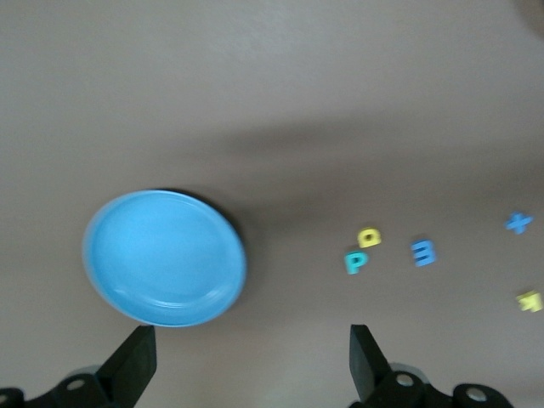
The blue plate @ 165,257: how wide, in cm? Round it. Number only.
20
What's the range from the camera to the blue plate @ 165,257, in cm? Round it. Number only.
43
